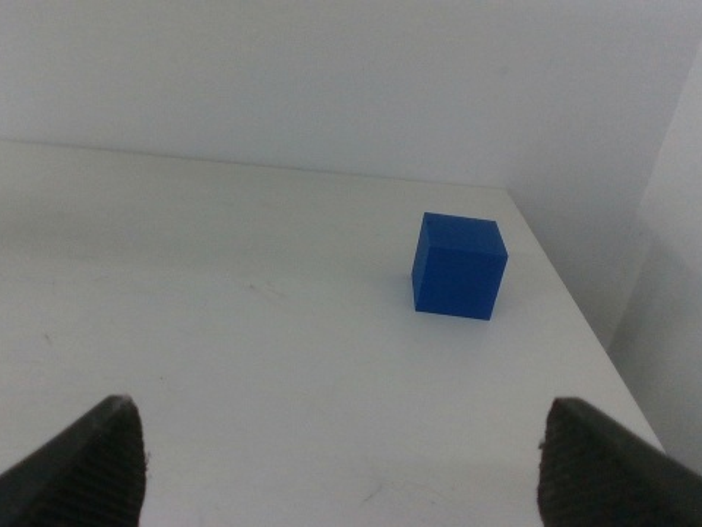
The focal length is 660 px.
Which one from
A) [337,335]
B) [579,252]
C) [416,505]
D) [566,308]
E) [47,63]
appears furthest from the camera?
[579,252]

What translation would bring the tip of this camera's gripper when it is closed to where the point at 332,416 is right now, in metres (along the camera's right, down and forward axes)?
(-0.009, 0.051, 0.236)

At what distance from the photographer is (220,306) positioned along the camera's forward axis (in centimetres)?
42.6

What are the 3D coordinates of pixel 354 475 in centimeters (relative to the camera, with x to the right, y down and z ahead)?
(0.2, 10.3, 32.3)

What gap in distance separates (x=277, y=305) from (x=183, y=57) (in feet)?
0.945

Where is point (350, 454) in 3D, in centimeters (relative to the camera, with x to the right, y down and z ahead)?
(0.0, 9.6, 33.3)

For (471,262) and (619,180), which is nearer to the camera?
(471,262)

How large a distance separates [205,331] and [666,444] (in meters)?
0.457

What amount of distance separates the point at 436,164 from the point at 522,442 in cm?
35.9

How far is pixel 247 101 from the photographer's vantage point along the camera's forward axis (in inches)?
24.47

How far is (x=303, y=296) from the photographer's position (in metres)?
0.452

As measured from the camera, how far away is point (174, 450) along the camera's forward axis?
0.316 metres

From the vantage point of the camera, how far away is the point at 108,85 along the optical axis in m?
0.606

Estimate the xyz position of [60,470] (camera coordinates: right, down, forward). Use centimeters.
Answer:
(-3.8, 2.7, 8.5)

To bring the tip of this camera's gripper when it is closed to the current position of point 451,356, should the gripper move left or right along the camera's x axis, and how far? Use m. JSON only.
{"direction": "right", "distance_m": 0.063}

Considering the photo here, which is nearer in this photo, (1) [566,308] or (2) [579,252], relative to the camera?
(1) [566,308]

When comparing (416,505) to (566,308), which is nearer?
(416,505)

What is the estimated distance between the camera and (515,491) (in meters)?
0.333

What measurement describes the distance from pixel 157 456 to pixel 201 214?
0.261 metres

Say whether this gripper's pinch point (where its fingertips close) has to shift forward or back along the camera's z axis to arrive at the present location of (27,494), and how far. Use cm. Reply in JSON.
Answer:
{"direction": "back", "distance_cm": 4.0}

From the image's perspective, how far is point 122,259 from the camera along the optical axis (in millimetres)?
457

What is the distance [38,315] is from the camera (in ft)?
1.278

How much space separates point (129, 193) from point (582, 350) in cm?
37.2

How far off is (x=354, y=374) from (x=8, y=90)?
0.448 m

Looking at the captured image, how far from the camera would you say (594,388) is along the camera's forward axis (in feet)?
1.366

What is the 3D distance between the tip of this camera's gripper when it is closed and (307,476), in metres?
0.211

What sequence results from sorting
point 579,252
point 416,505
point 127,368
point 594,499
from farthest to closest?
1. point 579,252
2. point 127,368
3. point 416,505
4. point 594,499
